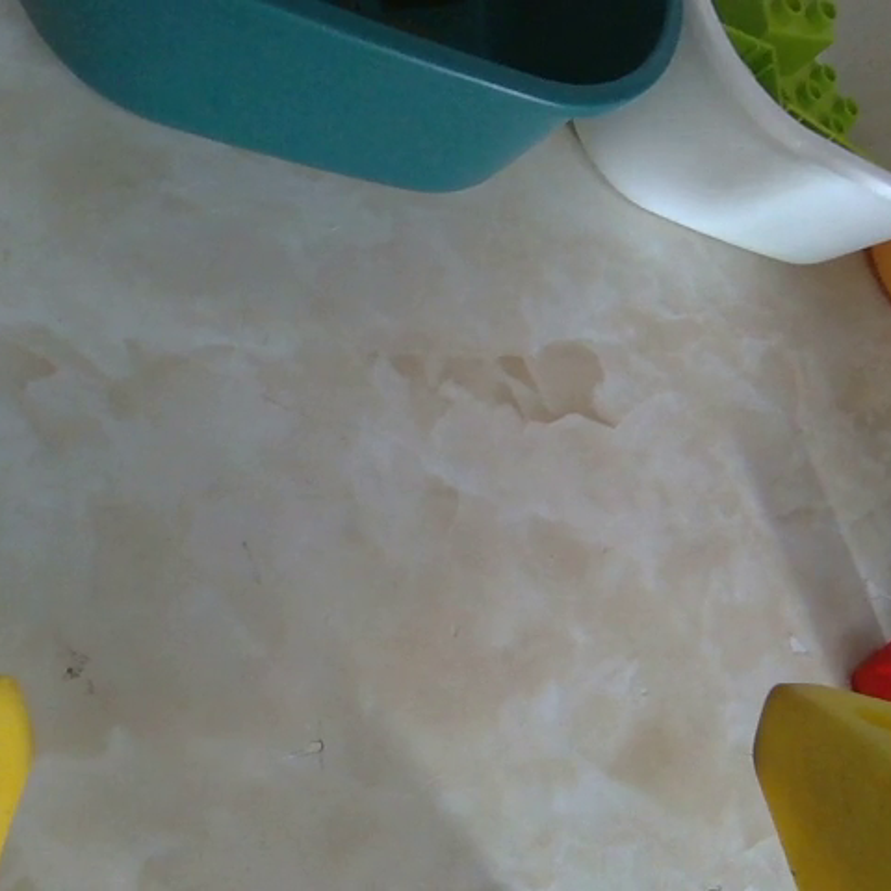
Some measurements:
In image coordinates, the gripper lies on the following side of the lime green lego at (x=776, y=36): left.
In this photo, the way the lime green lego at (x=776, y=36) must go, left or right, to reach the teal tray at (x=413, y=93) is left.
the depth move for the lime green lego at (x=776, y=36) to reach the teal tray at (x=413, y=93), relative to the camera, is closer
